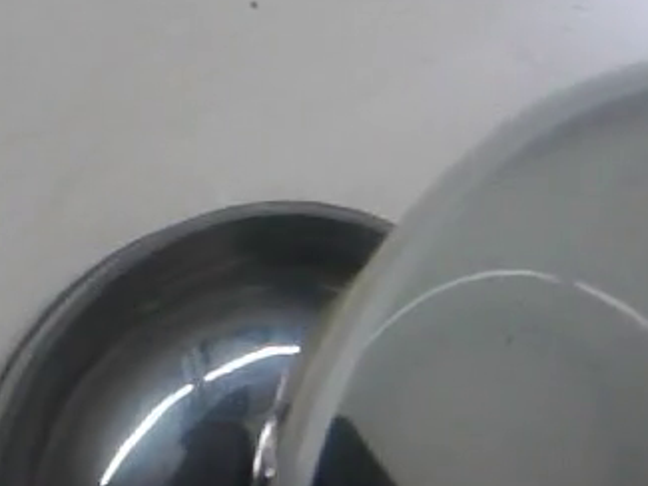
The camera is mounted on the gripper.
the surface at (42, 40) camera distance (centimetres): 28.7
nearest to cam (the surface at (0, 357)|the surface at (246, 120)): surface at (0, 357)
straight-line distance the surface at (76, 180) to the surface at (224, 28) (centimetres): 7.2
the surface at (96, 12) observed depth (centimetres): 29.7
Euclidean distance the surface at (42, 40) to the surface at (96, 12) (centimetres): 2.0
